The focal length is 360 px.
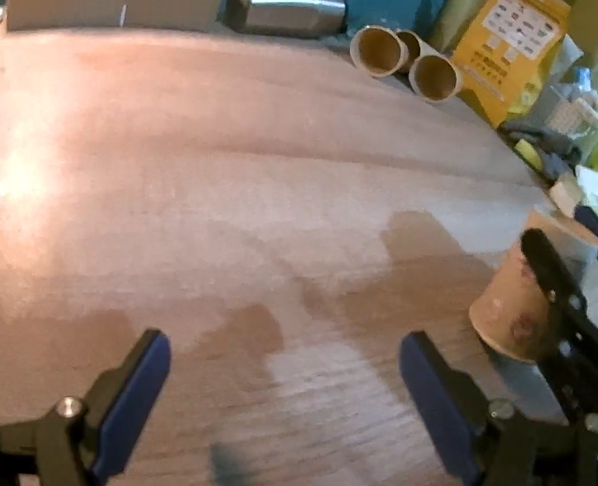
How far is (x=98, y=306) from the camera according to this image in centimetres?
14.2

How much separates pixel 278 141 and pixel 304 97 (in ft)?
0.31

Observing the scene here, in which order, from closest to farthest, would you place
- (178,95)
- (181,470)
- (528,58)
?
1. (181,470)
2. (178,95)
3. (528,58)

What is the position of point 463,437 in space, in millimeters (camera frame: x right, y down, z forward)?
(39, 45, 68)

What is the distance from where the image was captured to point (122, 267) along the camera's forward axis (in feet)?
0.52

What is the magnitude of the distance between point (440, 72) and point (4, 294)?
54.3cm

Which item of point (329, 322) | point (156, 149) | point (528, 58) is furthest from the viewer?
point (528, 58)

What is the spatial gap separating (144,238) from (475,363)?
211mm

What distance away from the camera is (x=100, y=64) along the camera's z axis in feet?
0.84

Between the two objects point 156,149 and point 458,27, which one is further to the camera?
point 458,27

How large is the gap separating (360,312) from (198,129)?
0.554 feet

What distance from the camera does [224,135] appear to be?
25.0 cm

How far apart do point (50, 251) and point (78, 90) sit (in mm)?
157

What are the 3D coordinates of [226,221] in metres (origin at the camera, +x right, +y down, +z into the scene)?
(-0.041, -0.012, 0.200)

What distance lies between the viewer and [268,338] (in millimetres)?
166

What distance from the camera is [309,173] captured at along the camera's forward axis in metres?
0.26

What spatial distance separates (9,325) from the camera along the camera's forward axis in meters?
0.12

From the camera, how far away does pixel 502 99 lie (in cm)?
48.4

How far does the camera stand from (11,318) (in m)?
0.12

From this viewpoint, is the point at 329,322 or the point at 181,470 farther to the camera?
the point at 329,322

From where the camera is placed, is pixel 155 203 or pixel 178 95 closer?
pixel 155 203

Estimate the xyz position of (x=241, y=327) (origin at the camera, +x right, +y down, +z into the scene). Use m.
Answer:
(-0.027, 0.039, 0.164)

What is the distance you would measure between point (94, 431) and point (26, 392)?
3.15 inches
